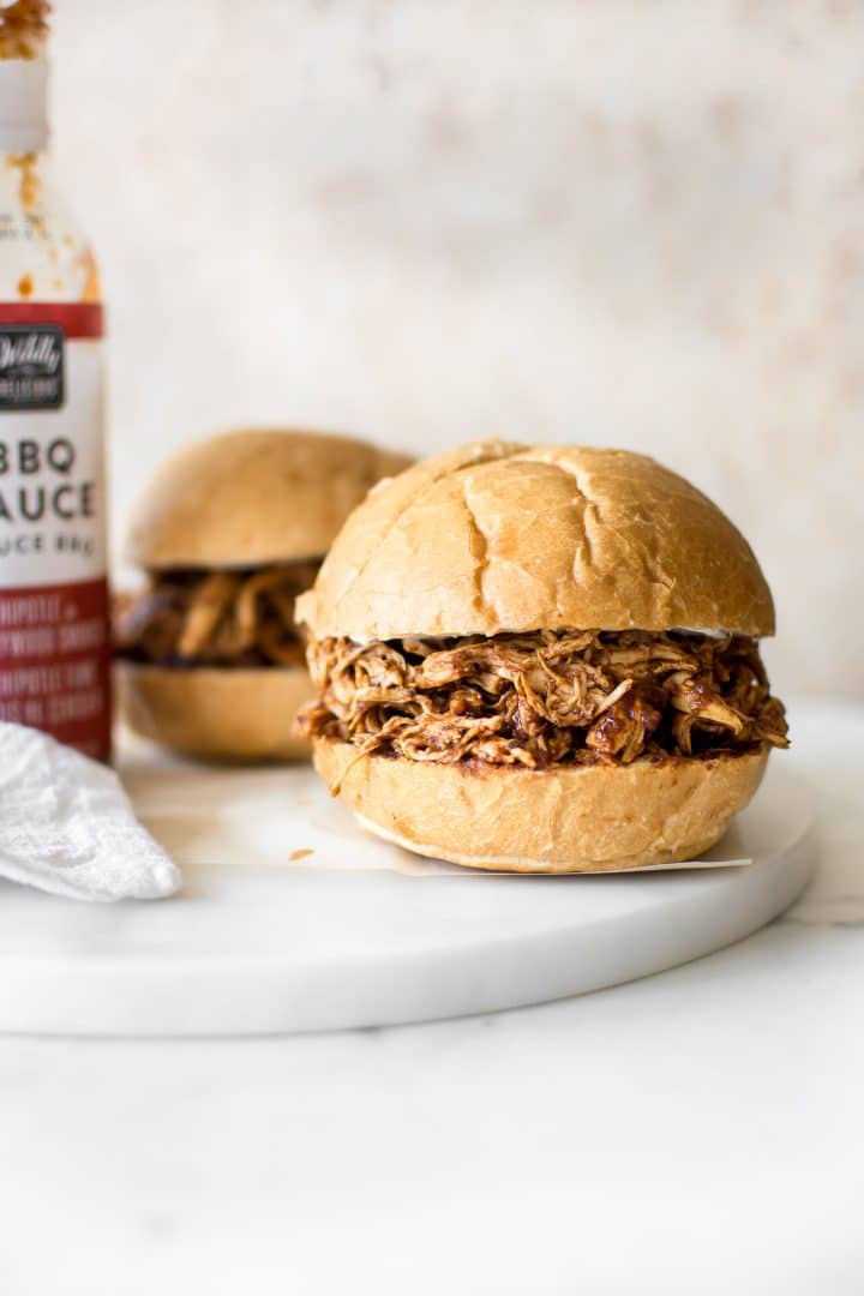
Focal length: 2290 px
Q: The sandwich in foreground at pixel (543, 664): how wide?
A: I'd say 114 mm.
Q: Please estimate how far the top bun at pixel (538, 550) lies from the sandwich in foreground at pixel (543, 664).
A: My estimate is 27 mm.
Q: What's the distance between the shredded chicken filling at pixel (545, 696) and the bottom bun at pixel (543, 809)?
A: It's about 26 mm.
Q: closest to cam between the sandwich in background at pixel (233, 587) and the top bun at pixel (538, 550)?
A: The top bun sits closer.
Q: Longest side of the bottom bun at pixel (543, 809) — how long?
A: close to 96 mm
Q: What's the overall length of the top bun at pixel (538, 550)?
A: 98 mm end to end.
